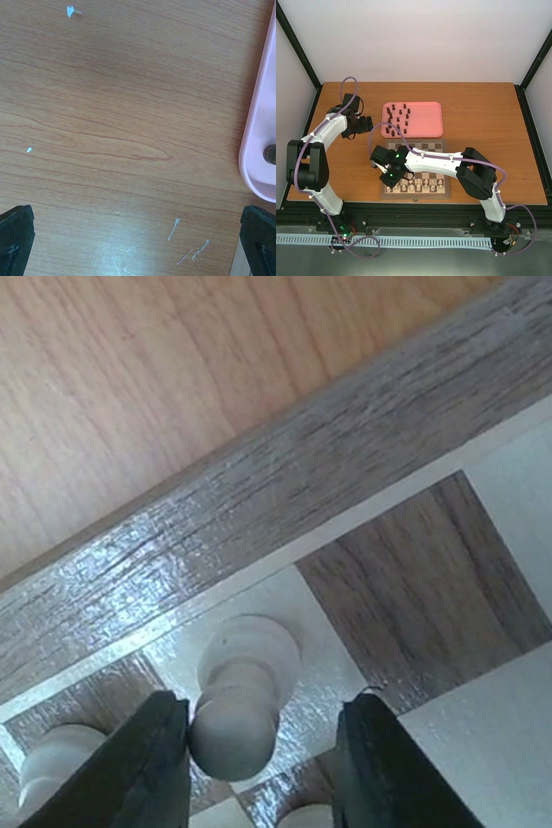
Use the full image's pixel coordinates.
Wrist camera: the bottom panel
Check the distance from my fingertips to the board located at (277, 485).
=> ~3.6 centimetres.
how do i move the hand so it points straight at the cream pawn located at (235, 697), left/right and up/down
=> Left by 0.5 centimetres and up by 0.6 centimetres.
